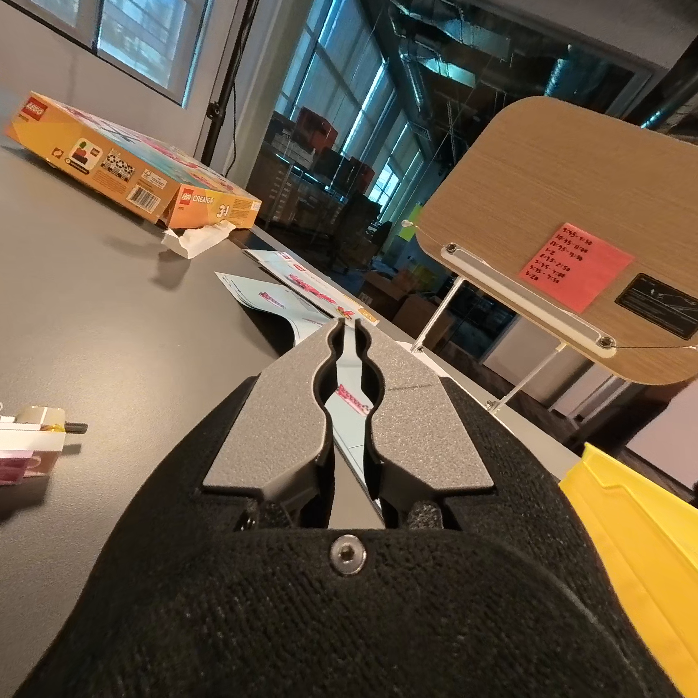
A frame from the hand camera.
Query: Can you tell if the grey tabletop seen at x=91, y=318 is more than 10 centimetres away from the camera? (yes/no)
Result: Yes
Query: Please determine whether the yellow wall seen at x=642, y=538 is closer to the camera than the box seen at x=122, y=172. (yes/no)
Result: Yes
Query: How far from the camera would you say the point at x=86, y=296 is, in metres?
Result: 0.220 metres
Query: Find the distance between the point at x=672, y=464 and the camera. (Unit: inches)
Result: 140.5 inches
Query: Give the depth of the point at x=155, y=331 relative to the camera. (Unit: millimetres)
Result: 228 millimetres
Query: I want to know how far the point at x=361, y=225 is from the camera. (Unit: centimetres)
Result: 378.7 centimetres
